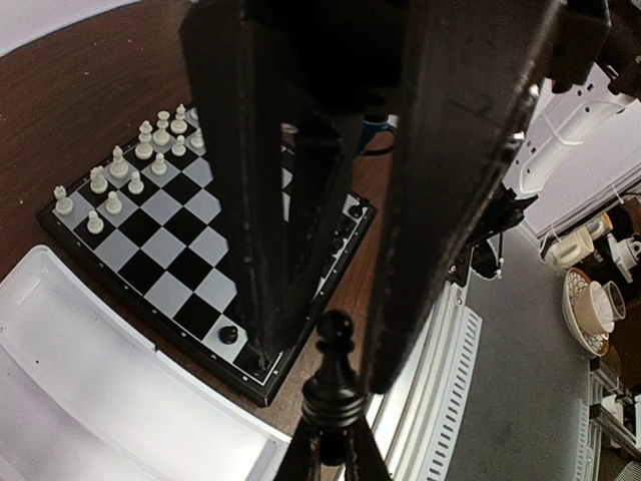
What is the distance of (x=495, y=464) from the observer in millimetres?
340

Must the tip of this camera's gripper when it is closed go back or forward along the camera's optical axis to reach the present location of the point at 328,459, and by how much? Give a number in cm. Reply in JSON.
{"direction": "back", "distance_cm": 1.7}

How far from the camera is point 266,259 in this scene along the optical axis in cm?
6.7

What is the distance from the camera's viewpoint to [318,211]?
0.092 m

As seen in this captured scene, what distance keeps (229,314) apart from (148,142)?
0.696ft

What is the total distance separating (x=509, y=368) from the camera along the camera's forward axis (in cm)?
43.1

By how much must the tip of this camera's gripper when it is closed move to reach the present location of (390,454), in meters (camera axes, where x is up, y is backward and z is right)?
(-0.155, -0.205, 0.061)

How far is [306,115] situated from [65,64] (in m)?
0.509

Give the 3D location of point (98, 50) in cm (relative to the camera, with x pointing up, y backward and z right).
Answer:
(30.5, -37.2, -35.4)

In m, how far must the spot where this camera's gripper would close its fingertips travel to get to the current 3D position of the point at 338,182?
0.073

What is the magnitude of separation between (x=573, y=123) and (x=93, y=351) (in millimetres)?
495

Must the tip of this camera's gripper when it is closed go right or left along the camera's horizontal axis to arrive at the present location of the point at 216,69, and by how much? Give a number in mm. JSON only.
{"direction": "left", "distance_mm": 22}

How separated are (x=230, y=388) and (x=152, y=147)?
0.257 meters

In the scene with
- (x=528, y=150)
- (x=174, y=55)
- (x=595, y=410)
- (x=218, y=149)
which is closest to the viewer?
(x=218, y=149)

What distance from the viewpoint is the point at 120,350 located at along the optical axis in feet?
0.778

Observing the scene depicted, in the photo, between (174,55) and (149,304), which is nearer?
(149,304)

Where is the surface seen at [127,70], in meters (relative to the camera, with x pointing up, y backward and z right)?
(0.258, -0.380, -0.290)

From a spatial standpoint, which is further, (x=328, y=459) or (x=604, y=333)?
(x=604, y=333)

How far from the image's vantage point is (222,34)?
0.170ft

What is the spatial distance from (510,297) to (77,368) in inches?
23.30

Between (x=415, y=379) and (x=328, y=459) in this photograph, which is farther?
(x=415, y=379)

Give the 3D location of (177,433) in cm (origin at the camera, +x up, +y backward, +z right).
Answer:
(-14.9, -22.8, -12.3)

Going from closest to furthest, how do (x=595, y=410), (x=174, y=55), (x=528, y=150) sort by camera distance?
(x=528, y=150)
(x=174, y=55)
(x=595, y=410)

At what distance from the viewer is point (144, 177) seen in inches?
11.99

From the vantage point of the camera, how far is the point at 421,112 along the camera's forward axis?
0.044m

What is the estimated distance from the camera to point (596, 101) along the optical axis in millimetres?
233
